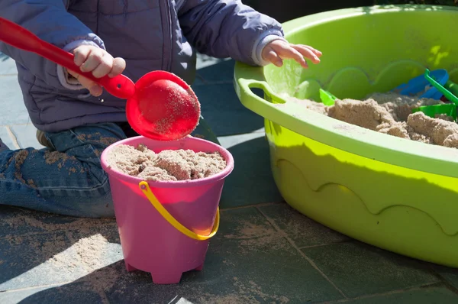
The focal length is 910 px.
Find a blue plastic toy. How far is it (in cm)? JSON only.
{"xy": [424, 85], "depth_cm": 175.5}
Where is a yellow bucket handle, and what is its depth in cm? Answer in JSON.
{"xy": [172, 219], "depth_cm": 114.6}
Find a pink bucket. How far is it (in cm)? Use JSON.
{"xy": [167, 215], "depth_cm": 114.2}
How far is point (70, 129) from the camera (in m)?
1.416
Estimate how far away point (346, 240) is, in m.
1.357
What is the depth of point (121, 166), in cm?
118.6
